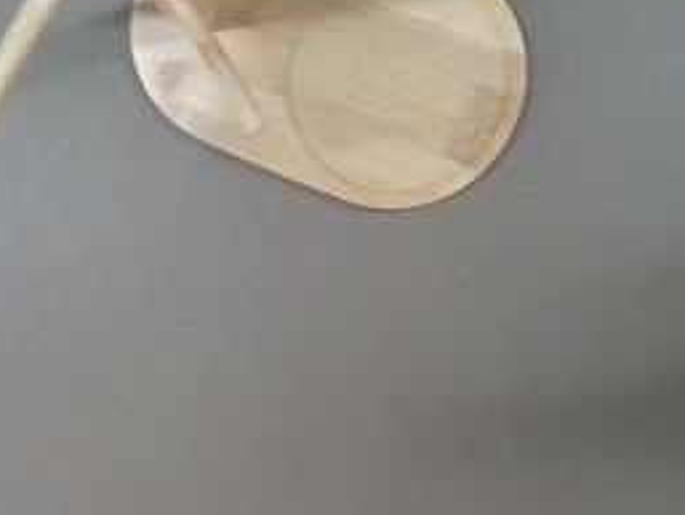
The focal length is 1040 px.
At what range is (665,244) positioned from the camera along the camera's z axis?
23.73 inches

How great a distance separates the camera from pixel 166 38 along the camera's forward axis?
583 millimetres

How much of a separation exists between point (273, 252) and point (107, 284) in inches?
3.87

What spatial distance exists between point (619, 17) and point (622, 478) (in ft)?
0.834

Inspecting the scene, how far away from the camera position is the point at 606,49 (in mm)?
597

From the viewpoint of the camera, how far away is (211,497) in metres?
0.605

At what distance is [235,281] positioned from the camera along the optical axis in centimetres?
60.0

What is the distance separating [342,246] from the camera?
60.0 centimetres

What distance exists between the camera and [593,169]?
600mm

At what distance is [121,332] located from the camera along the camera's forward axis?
1.968 ft

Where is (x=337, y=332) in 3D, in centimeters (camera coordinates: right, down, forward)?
(-0.4, 4.4, 60.2)

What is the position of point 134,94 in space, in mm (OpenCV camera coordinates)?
(-119, -91, 594)

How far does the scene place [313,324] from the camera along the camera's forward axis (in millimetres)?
602

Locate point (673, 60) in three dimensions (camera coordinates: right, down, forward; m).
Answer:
(0.174, -0.102, 0.598)

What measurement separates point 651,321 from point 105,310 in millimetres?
311

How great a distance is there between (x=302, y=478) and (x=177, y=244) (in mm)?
157

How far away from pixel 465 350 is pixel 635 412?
0.336ft

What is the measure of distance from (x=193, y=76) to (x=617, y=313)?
271mm
